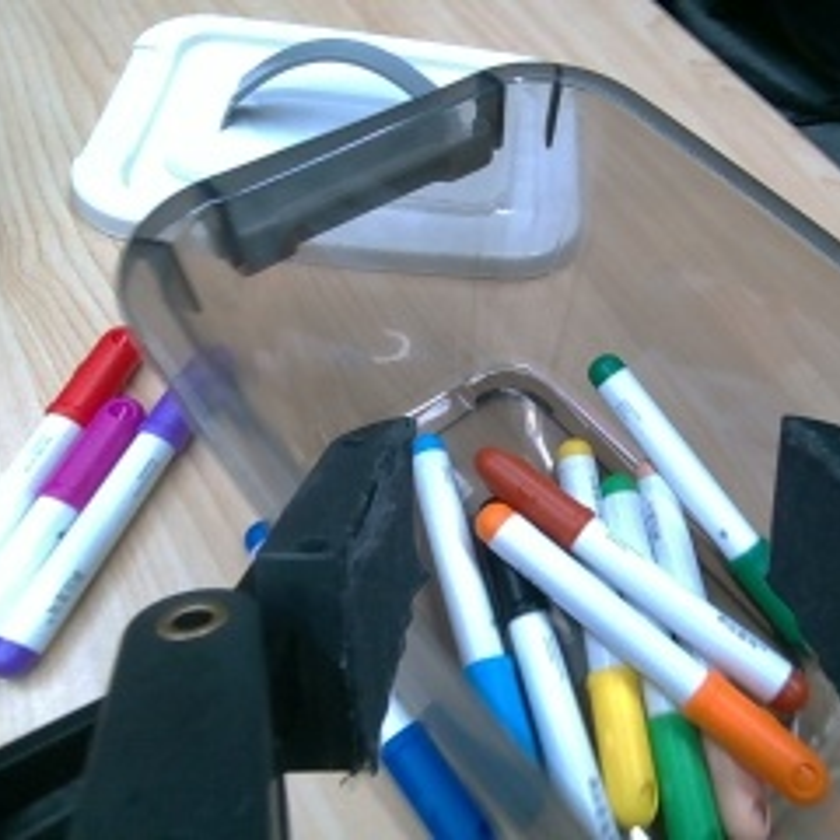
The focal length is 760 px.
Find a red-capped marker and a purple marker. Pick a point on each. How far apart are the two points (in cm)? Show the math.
Red-capped marker: at (740, 656), depth ≈ 24.1 cm
Purple marker: at (22, 631), depth ≈ 23.6 cm
Difference across the image ≈ 22.5 cm
Depth difference = 24.1 - 23.6 = 0.5 cm
Distance = sqrt(difference across the image^2 + depth difference^2) = sqrt(22.5^2 + 0.5^2) = 22.5 cm
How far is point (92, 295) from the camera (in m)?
0.325
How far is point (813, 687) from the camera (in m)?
0.268
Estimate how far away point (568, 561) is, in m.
0.255
